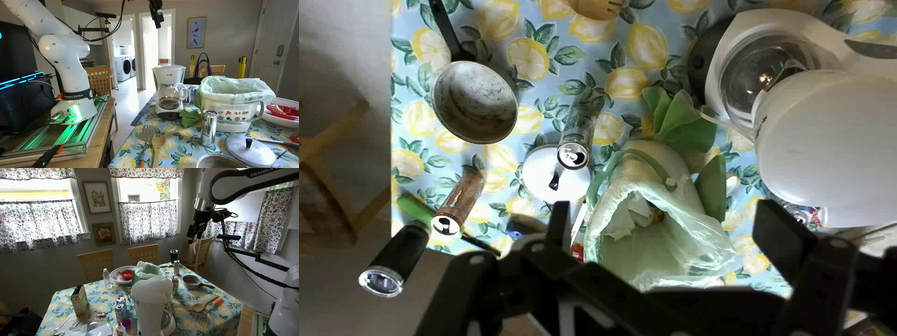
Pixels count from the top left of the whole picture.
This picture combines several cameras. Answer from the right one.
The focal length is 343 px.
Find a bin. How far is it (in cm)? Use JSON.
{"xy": [684, 187], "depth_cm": 58.4}
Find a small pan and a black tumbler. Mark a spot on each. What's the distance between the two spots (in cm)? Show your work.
Small pan: pixel (475, 102), depth: about 68.2 cm
Black tumbler: pixel (395, 261), depth: about 78.2 cm
Gap in the image plane: about 40.8 cm
Depth gap = 78.2 - 68.2 = 10.0 cm
Total distance = sqrt(gap in the image plane^2 + depth gap^2) = sqrt(40.8^2 + 10.0^2) = 42.0 cm
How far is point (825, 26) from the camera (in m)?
0.507
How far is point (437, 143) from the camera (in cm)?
74.7
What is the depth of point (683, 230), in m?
0.631
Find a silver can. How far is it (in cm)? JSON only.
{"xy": [579, 133], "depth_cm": 57.2}
